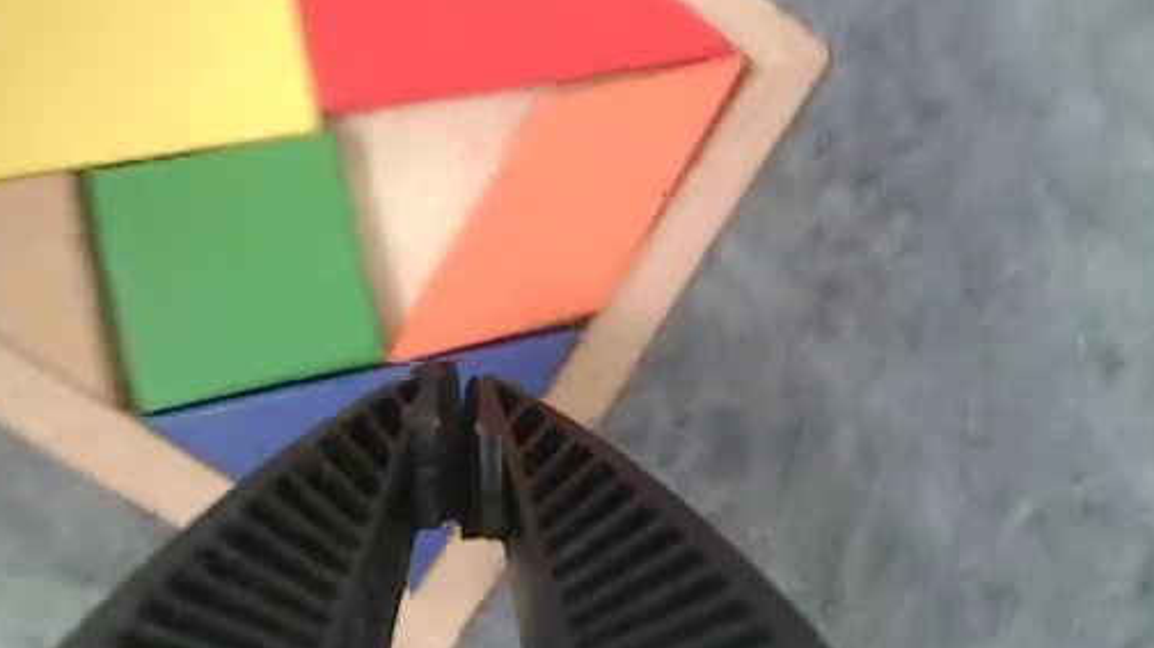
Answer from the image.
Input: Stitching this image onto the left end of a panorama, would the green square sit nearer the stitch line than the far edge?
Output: No.
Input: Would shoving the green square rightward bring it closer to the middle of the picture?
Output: Yes.
